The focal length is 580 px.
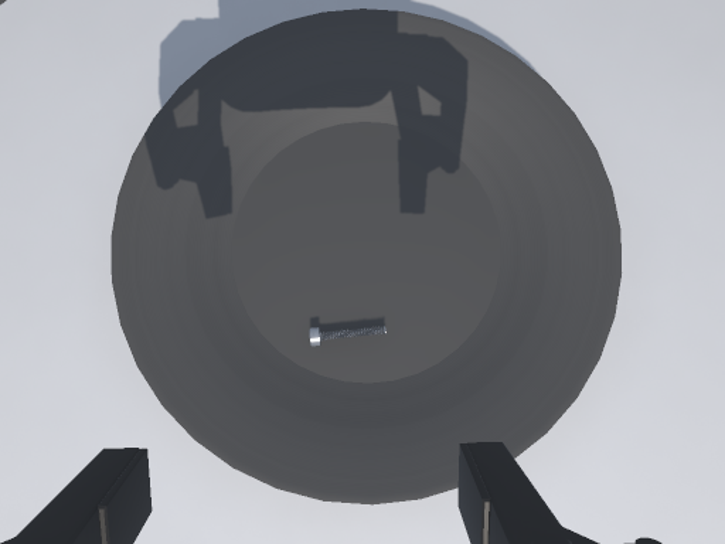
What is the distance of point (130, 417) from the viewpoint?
0.244m

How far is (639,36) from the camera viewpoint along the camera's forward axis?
0.283m

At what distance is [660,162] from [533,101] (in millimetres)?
70

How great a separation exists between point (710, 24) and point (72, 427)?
350 millimetres

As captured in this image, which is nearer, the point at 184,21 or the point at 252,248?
the point at 252,248

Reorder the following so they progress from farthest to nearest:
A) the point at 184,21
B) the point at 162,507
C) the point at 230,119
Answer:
the point at 184,21 → the point at 230,119 → the point at 162,507

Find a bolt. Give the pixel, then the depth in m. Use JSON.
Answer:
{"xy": [346, 333], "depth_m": 0.243}

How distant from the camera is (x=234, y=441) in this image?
0.222 metres

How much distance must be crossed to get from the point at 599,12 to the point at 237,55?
7.02 inches

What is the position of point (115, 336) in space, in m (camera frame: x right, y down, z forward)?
(-0.107, 0.028, 0.251)

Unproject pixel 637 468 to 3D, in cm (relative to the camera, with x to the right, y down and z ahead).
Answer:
(11.5, 8.2, 24.1)

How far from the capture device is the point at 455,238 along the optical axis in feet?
0.843

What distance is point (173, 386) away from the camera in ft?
0.740

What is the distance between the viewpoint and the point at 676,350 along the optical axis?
0.825 ft

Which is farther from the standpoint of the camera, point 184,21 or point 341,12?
point 184,21

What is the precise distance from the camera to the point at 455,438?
227 mm

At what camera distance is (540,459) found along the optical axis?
241 millimetres

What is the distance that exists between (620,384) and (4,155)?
0.295 meters

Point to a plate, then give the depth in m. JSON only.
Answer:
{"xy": [366, 231], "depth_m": 0.257}
